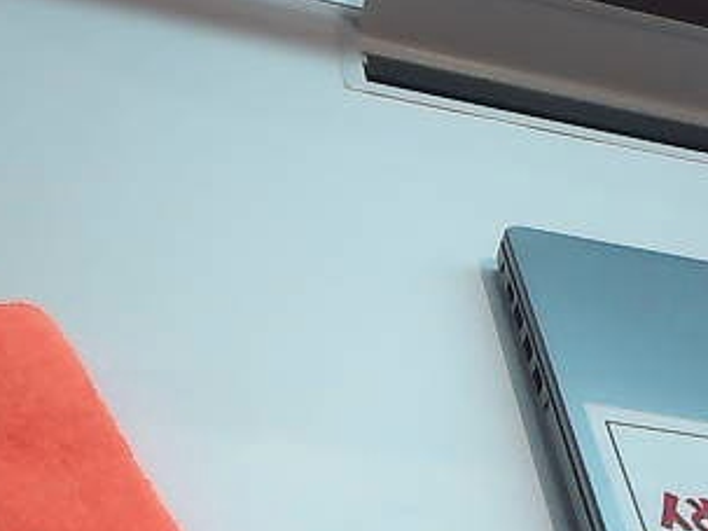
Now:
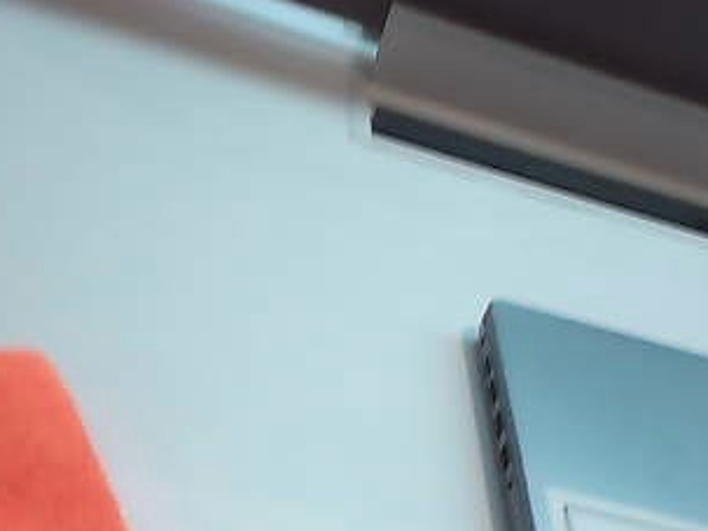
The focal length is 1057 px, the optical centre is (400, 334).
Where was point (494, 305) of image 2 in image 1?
[511, 231]
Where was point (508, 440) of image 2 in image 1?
[539, 364]
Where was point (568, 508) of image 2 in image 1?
[612, 425]
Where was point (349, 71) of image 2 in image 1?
[336, 22]
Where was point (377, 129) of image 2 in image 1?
[371, 77]
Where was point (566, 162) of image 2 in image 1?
[570, 97]
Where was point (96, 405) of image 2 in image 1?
[100, 358]
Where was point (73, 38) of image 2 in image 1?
[49, 9]
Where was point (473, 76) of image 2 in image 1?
[465, 17]
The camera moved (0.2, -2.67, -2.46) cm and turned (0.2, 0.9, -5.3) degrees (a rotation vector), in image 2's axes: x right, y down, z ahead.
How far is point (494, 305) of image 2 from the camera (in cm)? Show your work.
In image 1: (511, 231)
Lens distortion: small
Corrected for the turn = (511, 231) rotated by (-0.2, -0.9, 5.3) degrees = (503, 245)
Disparity in y = 245 - 305 = -60 px
Pixels from centre = 245 - 334 = -89 px
Depth = (focal length · move down - pixels from centre · move ahead) / disparity = (1057 · (-2.67) - (-89) · (-2.46)) / (-60) = (-2822.19 - 218.94) / (-60) = -3041.13 / (-60) = 50.7 cm
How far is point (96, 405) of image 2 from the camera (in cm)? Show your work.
In image 1: (100, 358)
Lens distortion: small
Corrected for the turn = (100, 358) rotated by (-0.2, -0.9, 5.3) degrees = (81, 333)
Disparity in y = 333 - 405 = -72 px
Pixels from centre = 333 - 334 = -1 px
Depth = (focal length · move down - pixels from centre · move ahead) / disparity = (1057 · (-2.67) - (-1) · (-2.46)) / (-72) = (-2822.19 - 2.46) / (-72) = -2824.65 / (-72) = 39.2 cm
